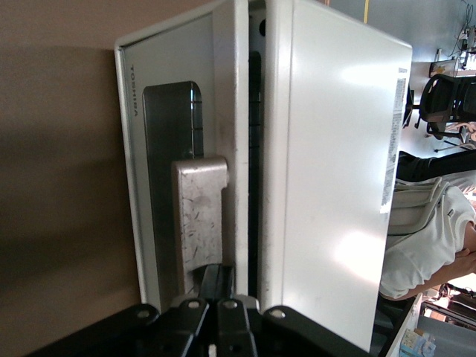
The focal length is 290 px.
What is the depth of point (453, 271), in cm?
117.7
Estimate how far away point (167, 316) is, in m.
0.10
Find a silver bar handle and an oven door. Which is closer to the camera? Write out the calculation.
Silver bar handle: pixel (199, 216), depth ~ 13.8 cm
Oven door: pixel (149, 187), depth ~ 25.2 cm
Depths: 13.8 < 25.2
Closer: silver bar handle
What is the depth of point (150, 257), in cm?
28.1
